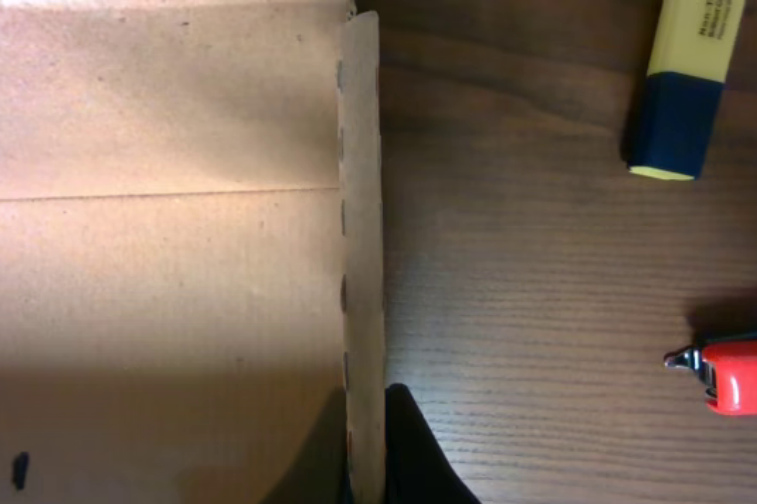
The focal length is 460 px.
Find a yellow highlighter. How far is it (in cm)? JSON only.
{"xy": [698, 21], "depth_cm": 15.5}
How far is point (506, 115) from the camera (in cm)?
17.3
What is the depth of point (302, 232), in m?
0.17
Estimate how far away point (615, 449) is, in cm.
18.7
